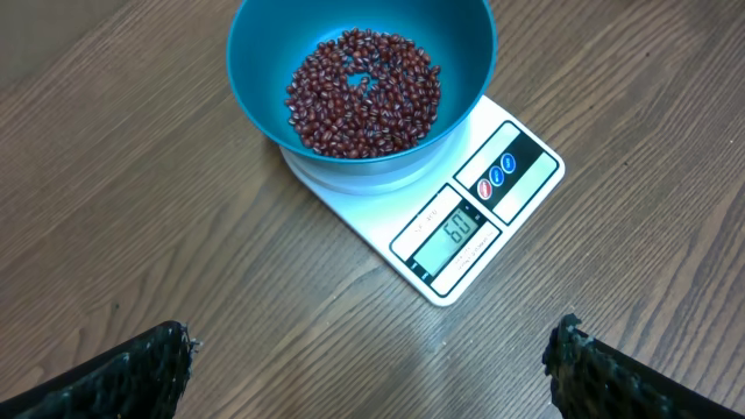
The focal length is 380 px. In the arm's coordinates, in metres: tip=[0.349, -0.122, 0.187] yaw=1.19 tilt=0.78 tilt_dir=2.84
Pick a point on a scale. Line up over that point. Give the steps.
Scale: pixel (467, 233)
Spot straight below the gripper: (391, 338)
Error right in the picture ≈ 0.056 m
Error up in the picture ≈ 0.074 m
Picture right, in the arm's axes = (cos(yaw), sin(yaw)) = (cos(1.19), sin(1.19)) = (0.372, 0.928)
Picture up, in the arm's axes = (-sin(yaw), cos(yaw)) = (-0.928, 0.372)
Move = error right * picture right + error up * picture up = 0.056 * (0.372, 0.928) + 0.074 * (-0.928, 0.372) = (-0.048, 0.079) m
New position = tip + move = (0.349, -0.122) + (-0.048, 0.079) = (0.301, -0.043) m
Length of the move = sqrt((-0.048)^2 + 0.079^2) = 0.092 m
Lined up before moving (within 0.02 m)? 0.092 >= 0.02, so no
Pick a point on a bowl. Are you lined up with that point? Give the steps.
Bowl: pixel (262, 47)
Spot straight below the gripper: (391, 338)
Error right in the picture ≈ -0.089 m
Error up in the picture ≈ 0.195 m
Picture right, in the arm's axes = (cos(yaw), sin(yaw)) = (cos(1.19), sin(1.19)) = (0.372, 0.928)
Picture up, in the arm's axes = (-sin(yaw), cos(yaw)) = (-0.928, 0.372)
Move = error right * picture right + error up * picture up = -0.089 * (0.372, 0.928) + 0.195 * (-0.928, 0.372) = (-0.214, -0.010) m
New position = tip + move = (0.349, -0.122) + (-0.214, -0.010) = (0.135, -0.132) m
Length of the move = sqrt((-0.214)^2 + (-0.010)^2) = 0.214 m
Lined up (within 0.02 m)? 0.214 >= 0.02, so no
